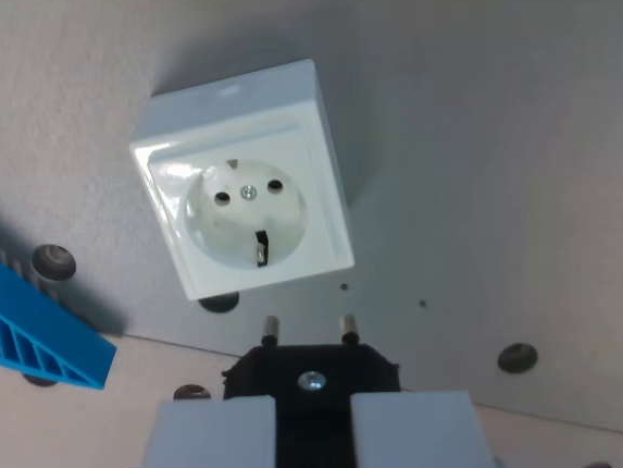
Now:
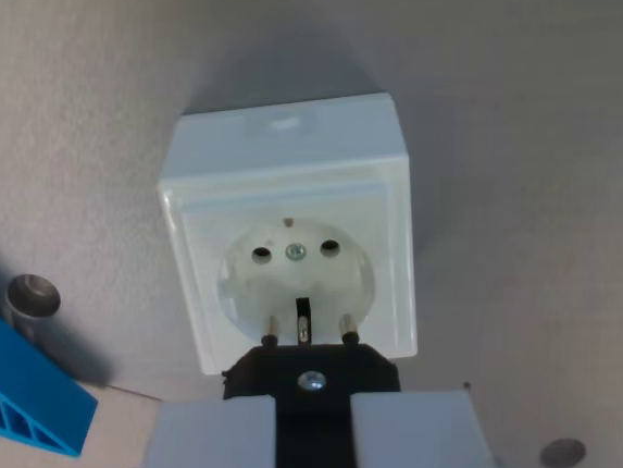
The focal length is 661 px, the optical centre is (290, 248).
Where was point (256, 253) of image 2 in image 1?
[218, 197]
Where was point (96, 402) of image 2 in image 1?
[115, 348]
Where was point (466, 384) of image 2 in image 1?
[422, 303]
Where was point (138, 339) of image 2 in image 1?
[143, 291]
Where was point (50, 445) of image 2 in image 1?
[78, 381]
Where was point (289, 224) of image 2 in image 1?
[234, 165]
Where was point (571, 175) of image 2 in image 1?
[475, 110]
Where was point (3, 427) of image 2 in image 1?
[39, 368]
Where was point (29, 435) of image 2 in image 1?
[60, 373]
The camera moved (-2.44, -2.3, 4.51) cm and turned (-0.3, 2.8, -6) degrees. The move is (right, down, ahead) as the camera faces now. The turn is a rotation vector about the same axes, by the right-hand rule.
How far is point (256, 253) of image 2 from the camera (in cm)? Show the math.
In image 1: (218, 197)
Lens distortion: small
With the camera's turn undone = (218, 197) rotated by (0.3, -2.8, 6) degrees = (191, 184)
Shift in y = 184 - 253 = -69 px
Pixels from centre = 184 - 248 = -64 px
Depth = (focal length * move down - pixels from centre * move ahead) / shift = (661 * (-2.3) - (-64) * 4.51) / (-69) = (-1520.3 - (-288.64)) / (-69) = -1231.66 / (-69) = 17.9 cm
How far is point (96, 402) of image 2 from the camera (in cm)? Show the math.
In image 1: (115, 348)
Lens distortion: small
With the camera's turn undone = (115, 348) rotated by (0.3, -2.8, 6) degrees = (71, 325)
Shift in y = 325 - 402 = -77 px
Pixels from centre = 325 - 248 = 77 px
Depth = (focal length * move down - pixels from centre * move ahead) / shift = (661 * (-2.3) - 77 * 4.51) / (-77) = (-1520.3 - 347.27) / (-77) = -1867.57 / (-77) = 24.3 cm
